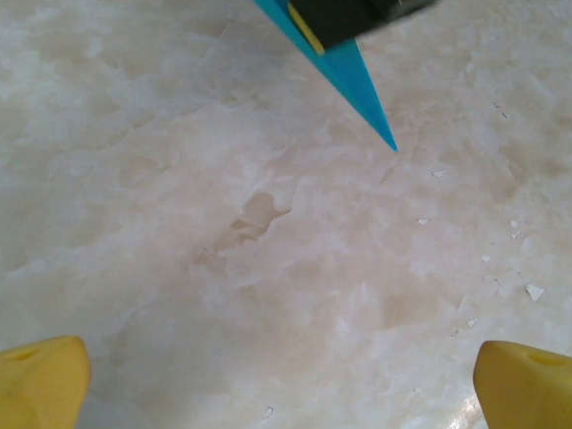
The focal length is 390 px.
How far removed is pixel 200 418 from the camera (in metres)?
0.214

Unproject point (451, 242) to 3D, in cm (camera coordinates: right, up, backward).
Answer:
(12.7, -2.2, -29.9)

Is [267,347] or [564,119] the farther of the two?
[564,119]

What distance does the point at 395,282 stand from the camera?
0.275m

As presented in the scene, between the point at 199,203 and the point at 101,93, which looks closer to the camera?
the point at 199,203

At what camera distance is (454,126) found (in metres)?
0.358

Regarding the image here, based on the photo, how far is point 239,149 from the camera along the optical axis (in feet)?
0.990

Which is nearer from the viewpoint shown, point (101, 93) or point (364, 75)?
point (364, 75)

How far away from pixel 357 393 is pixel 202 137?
0.692 ft

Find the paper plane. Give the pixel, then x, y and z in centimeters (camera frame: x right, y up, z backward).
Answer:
(359, 87), at (4.4, 7.6, -23.3)

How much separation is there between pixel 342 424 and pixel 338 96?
10.23 inches

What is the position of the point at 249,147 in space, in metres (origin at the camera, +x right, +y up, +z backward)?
(-0.029, 0.052, -0.304)

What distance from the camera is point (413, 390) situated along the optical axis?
243 mm

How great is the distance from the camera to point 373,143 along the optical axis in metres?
0.330

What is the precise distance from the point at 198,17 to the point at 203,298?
0.879 ft

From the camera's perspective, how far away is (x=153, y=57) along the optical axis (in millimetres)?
328

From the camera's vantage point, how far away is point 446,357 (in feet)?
0.841

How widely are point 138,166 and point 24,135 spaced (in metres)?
0.084
